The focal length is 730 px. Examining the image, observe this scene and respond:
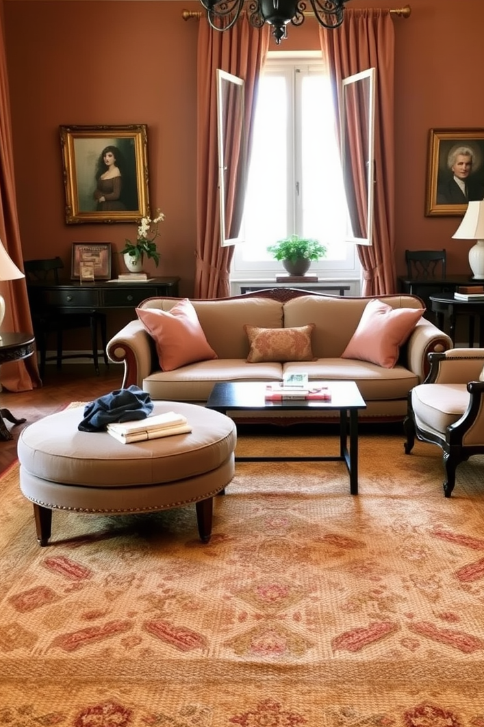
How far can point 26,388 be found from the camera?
586cm

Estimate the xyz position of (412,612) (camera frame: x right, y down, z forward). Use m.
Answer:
(0.59, 0.87, 2.52)

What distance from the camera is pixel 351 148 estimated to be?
20.0 feet

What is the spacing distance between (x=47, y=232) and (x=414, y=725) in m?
5.48

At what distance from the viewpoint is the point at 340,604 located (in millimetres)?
2589

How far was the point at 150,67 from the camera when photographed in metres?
6.23

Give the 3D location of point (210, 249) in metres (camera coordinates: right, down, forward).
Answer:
(-0.27, -0.98, 6.25)

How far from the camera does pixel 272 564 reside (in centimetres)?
290

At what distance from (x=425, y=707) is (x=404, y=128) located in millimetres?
5253

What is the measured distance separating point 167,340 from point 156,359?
0.59 feet

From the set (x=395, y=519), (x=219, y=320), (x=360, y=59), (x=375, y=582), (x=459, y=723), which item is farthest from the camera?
(x=360, y=59)

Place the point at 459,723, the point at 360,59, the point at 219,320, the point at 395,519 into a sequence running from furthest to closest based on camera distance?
the point at 360,59 > the point at 219,320 > the point at 395,519 > the point at 459,723

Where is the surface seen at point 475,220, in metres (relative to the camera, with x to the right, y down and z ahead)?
(1.83, -1.11, 5.62)

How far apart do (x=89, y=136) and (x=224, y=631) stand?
4965 mm

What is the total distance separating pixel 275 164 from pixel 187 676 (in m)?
5.04

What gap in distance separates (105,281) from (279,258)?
1.48 metres

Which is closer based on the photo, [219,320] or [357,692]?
[357,692]

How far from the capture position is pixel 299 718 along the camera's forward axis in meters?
2.01

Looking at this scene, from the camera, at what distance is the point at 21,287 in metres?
5.79

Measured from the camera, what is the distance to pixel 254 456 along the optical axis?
4088 mm

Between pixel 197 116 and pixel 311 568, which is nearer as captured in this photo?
pixel 311 568

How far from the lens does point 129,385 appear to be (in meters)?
4.44

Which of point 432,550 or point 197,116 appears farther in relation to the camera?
point 197,116
